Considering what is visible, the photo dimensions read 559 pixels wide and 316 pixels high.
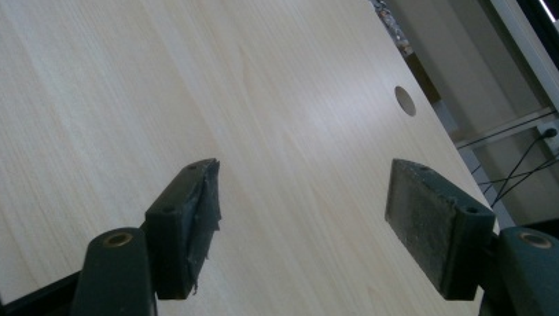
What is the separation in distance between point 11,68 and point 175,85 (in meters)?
0.087

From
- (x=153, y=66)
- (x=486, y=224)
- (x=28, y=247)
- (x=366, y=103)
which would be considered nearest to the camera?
(x=486, y=224)

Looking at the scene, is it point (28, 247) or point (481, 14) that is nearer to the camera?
point (28, 247)

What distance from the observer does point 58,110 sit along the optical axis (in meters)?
0.158

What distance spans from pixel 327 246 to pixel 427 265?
0.541 feet

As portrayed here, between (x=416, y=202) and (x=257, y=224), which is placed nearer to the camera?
(x=416, y=202)

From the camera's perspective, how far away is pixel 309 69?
1.039 ft

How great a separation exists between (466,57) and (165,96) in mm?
1172

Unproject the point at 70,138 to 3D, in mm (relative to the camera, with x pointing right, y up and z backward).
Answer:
(-112, 11, -157)

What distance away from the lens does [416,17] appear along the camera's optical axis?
1.153m

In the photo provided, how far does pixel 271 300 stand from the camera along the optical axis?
0.193 m

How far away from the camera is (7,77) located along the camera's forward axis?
5.89 inches

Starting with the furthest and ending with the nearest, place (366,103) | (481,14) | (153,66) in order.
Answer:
1. (481,14)
2. (366,103)
3. (153,66)

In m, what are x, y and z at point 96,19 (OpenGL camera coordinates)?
(-0.118, 0.089, -0.191)

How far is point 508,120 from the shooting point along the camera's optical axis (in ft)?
3.276

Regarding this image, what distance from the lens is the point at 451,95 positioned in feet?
3.677

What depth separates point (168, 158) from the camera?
186mm

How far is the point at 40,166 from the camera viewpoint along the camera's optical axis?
5.68 inches

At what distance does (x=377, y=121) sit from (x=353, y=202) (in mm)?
129

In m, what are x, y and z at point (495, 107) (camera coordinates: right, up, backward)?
(0.735, 0.171, -1.021)

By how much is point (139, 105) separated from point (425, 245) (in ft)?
0.577
